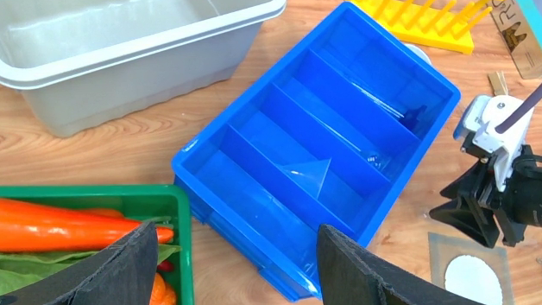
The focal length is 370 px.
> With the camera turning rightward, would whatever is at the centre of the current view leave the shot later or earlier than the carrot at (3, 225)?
later
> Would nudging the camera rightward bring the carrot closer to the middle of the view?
no
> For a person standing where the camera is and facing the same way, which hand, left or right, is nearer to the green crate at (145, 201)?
left
